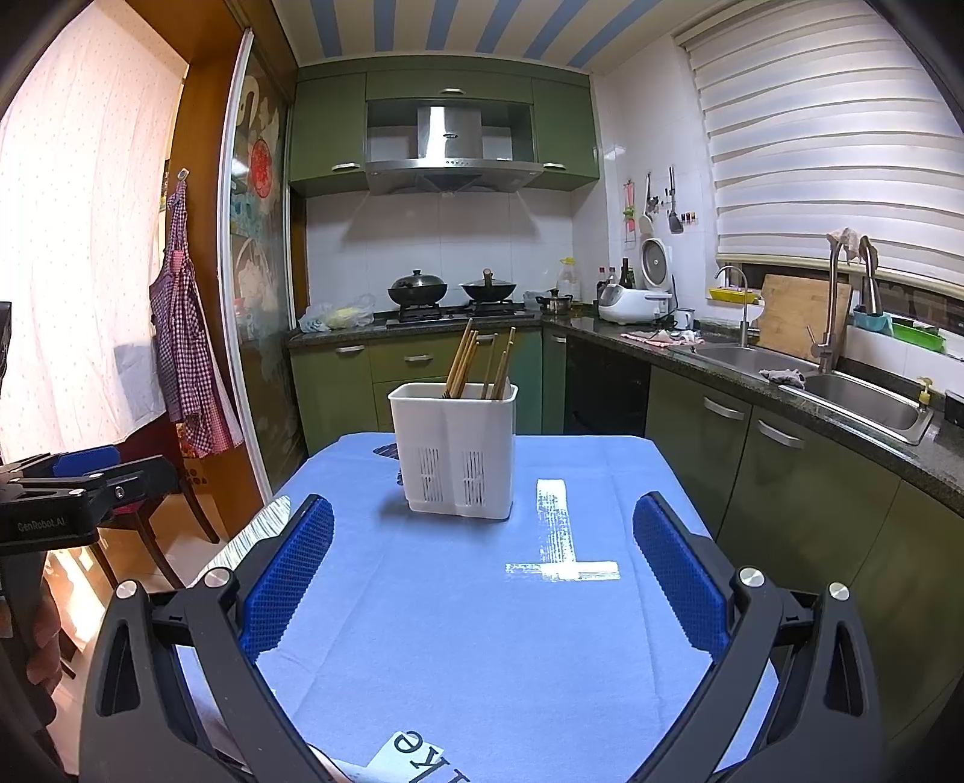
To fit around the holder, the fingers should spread 137 mm.
